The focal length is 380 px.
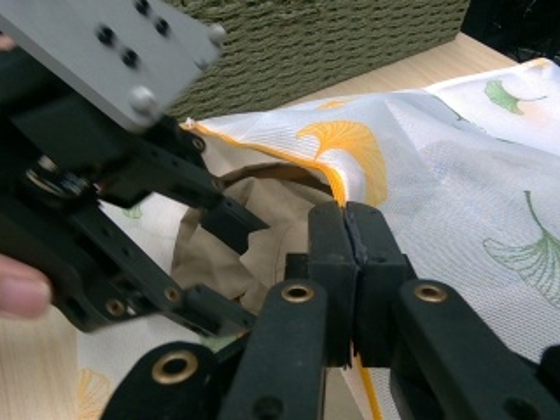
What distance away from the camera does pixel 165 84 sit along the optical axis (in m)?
0.108

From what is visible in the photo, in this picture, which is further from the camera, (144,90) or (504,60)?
(504,60)

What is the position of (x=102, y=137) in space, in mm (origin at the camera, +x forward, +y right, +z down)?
(111, -50, -21)

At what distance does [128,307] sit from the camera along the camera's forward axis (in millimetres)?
149

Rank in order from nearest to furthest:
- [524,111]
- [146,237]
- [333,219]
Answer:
[333,219] < [146,237] < [524,111]

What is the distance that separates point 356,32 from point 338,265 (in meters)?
0.334

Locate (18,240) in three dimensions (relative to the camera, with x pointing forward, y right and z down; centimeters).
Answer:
(12.6, -8.3, 1.0)

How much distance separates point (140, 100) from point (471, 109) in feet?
1.113

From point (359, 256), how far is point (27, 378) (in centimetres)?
22.0

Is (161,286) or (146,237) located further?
(146,237)

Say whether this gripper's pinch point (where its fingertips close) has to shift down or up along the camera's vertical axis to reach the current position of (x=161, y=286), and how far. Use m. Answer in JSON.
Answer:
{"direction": "down", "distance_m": 0.022}

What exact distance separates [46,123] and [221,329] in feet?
0.342

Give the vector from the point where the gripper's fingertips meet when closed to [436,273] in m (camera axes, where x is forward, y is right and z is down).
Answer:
(0.107, 0.076, 0.029)

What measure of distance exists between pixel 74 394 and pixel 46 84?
173mm

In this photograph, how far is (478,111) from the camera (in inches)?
13.67

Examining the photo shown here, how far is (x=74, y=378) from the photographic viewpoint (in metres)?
0.214

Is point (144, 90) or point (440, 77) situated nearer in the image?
point (144, 90)

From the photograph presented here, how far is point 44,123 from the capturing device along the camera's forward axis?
0.110m

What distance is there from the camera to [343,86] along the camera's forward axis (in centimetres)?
38.5

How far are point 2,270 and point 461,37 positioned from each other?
0.491 metres

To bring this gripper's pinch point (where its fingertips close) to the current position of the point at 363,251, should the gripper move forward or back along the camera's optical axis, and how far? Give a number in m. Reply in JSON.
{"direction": "back", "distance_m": 0.027}

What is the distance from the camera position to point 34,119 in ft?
0.363

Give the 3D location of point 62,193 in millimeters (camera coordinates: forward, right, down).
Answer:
(132, -72, -6)

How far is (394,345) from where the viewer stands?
7.7 cm

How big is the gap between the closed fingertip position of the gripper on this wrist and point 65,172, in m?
0.094

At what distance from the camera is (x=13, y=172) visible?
123mm

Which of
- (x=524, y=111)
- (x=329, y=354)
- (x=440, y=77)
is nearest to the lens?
(x=329, y=354)
